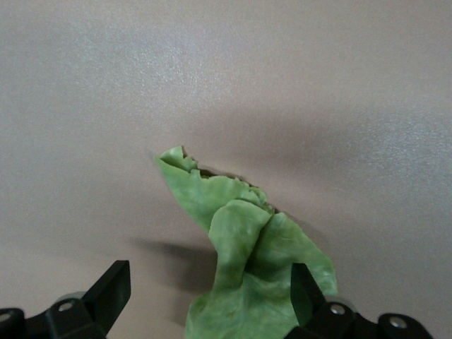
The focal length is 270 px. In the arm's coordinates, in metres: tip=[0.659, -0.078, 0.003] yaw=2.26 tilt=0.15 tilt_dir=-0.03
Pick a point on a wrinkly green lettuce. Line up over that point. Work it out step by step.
Wrinkly green lettuce: pixel (258, 243)
Where the gripper would land: (211, 276)
Gap right in the picture ≈ 0.028 m
Gap up in the picture ≈ 0.024 m
Picture right, in the arm's axes = (cos(yaw), sin(yaw)) = (cos(2.26), sin(2.26)) = (-0.636, 0.772)
Picture up, in the arm's axes = (-sin(yaw), cos(yaw)) = (-0.772, -0.636)
Move = gap right * picture right + gap up * picture up = 0.028 * (-0.636, 0.772) + 0.024 * (-0.772, -0.636) = (-0.036, 0.006) m
Goal = tip + move = (0.659, -0.078) + (-0.036, 0.006) = (0.623, -0.072) m
Distance to move = sqrt((-0.036)^2 + 0.006^2) = 0.036 m
Lined up to begin with (within 0.02 m)? 0.036 >= 0.02, so no
